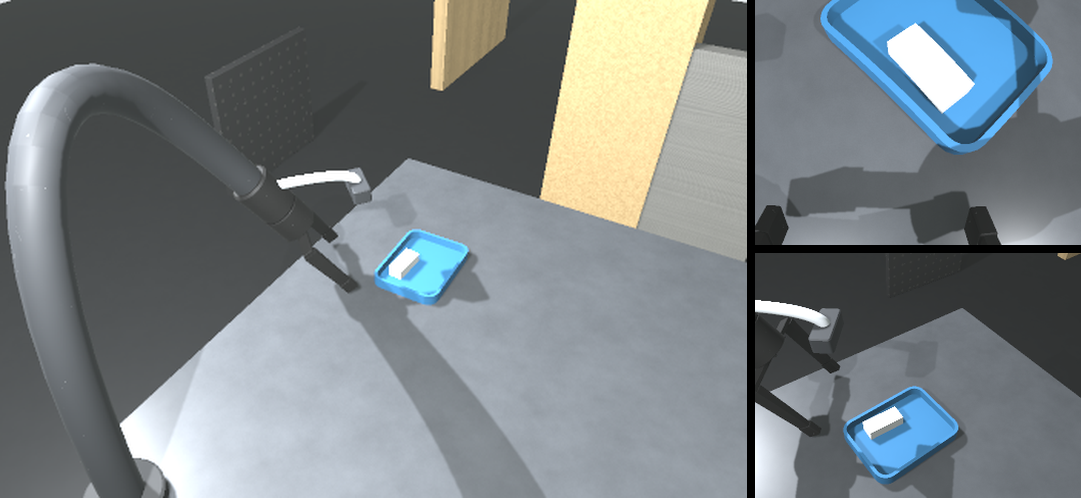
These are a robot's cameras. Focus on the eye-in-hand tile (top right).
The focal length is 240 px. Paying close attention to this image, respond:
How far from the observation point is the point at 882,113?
5.98 inches

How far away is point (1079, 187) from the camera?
152mm

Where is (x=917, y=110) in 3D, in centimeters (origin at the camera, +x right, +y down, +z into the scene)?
(0.0, -0.7, 13.6)

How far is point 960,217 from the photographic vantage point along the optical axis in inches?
5.57

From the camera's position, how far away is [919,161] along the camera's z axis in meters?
0.147

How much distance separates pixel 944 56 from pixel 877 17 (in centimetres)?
6.1

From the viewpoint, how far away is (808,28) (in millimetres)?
163

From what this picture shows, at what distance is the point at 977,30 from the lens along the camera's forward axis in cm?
16.7

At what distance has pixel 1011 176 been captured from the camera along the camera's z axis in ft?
0.490

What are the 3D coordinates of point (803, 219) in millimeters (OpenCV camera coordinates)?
(-74, 62, 134)

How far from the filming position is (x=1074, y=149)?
0.157 m

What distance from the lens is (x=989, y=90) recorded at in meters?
0.157

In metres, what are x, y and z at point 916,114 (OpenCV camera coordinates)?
(-0.001, -0.005, 0.136)
